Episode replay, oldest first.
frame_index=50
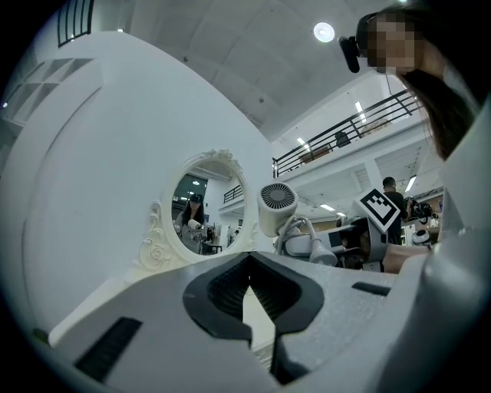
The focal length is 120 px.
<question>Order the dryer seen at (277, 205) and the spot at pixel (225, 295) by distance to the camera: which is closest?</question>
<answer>Weighing the dryer seen at (277, 205) against the spot at pixel (225, 295) for camera distance, the nearer is the spot at pixel (225, 295).</answer>
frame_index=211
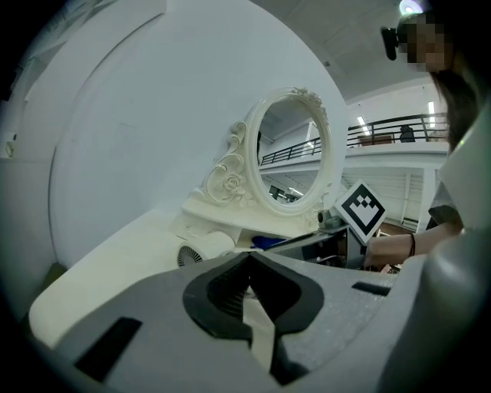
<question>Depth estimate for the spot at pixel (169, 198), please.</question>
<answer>The estimated depth of the spot at pixel (169, 198) from the camera is 36.9 cm.</answer>
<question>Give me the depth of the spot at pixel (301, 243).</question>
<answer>From the look of it, the spot at pixel (301, 243) is 14.2 cm from the camera.</answer>
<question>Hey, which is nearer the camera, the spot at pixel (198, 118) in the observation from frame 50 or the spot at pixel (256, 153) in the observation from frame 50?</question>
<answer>Of the two, the spot at pixel (198, 118) in the observation from frame 50 and the spot at pixel (256, 153) in the observation from frame 50, the one nearest the camera is the spot at pixel (198, 118) in the observation from frame 50.</answer>
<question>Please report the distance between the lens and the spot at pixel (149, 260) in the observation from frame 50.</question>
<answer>The spot at pixel (149, 260) in the observation from frame 50 lies at roughly 38.6 cm from the camera.</answer>
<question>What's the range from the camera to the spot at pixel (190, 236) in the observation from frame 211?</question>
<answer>The z-distance from the camera to the spot at pixel (190, 236) in the observation from frame 211 is 27.5 cm.</answer>
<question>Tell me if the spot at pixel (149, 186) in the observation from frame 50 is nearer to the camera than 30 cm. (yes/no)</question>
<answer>No</answer>
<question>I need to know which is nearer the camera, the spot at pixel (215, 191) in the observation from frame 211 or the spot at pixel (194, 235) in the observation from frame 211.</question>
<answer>Of the spot at pixel (215, 191) in the observation from frame 211 and the spot at pixel (194, 235) in the observation from frame 211, the lower depth value goes to the spot at pixel (194, 235) in the observation from frame 211.</answer>
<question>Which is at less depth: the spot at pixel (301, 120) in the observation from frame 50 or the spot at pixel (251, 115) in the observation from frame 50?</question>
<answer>Between the spot at pixel (301, 120) in the observation from frame 50 and the spot at pixel (251, 115) in the observation from frame 50, the lens is nearest to the spot at pixel (301, 120) in the observation from frame 50.</answer>
